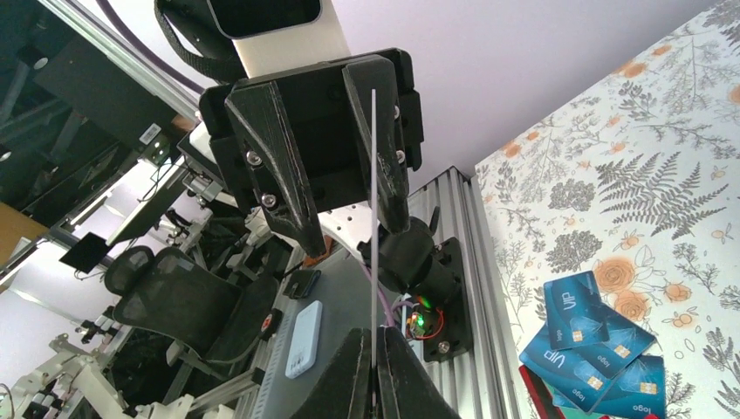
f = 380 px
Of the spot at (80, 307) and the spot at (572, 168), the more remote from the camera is the spot at (80, 307).
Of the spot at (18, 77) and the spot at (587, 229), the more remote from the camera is the spot at (18, 77).
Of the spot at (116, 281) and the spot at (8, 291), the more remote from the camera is the spot at (8, 291).
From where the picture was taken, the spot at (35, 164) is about 11 feet away.
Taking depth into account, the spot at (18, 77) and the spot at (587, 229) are 14 feet apart.
